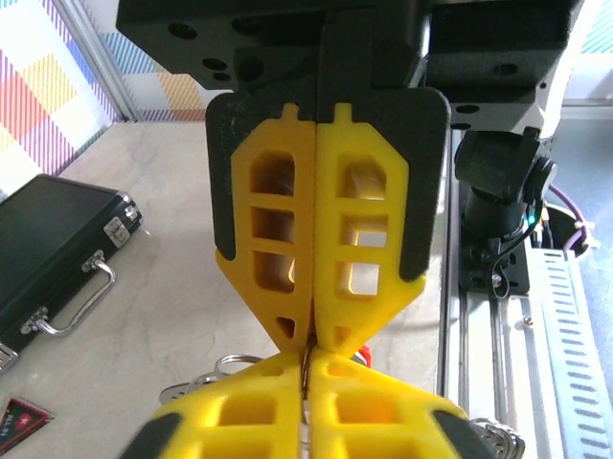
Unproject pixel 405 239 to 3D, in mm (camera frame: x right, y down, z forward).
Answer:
(22, 2, 80)

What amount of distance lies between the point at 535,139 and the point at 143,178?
595mm

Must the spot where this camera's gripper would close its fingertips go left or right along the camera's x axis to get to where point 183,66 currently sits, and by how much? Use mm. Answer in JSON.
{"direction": "left", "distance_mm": 32}

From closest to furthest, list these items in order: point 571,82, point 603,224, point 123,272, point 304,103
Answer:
point 304,103 < point 603,224 < point 123,272 < point 571,82

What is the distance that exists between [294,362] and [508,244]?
42.6cm

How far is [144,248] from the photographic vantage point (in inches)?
21.28

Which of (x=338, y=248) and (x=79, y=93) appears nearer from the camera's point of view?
(x=338, y=248)

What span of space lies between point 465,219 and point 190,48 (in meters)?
0.43

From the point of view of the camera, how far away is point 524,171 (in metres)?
0.34

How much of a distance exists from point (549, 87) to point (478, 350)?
247 millimetres

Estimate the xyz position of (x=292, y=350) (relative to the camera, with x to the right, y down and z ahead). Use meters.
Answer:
(-0.002, 0.029, 0.091)

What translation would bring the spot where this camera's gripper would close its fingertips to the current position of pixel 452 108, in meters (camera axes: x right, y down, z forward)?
(0.045, -0.072, 0.020)

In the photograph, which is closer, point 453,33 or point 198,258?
point 453,33

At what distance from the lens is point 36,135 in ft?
2.34

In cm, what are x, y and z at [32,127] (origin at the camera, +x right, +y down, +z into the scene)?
(-51.0, -19.6, 70.5)

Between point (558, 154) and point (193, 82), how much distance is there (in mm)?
699

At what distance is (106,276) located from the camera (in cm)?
50.6

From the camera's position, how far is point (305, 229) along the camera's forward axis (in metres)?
0.08

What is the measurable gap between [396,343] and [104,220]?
405 millimetres

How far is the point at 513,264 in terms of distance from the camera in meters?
0.42

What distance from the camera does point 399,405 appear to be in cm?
6.6

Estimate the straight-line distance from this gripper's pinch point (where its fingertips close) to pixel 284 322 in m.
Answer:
0.01

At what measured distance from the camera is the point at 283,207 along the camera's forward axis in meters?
0.09

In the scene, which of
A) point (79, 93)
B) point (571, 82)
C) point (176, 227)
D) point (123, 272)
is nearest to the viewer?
point (123, 272)

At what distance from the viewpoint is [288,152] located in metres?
0.08

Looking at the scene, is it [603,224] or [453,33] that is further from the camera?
[603,224]

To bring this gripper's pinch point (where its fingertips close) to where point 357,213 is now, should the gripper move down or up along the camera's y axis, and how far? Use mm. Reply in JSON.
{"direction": "up", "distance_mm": 39}
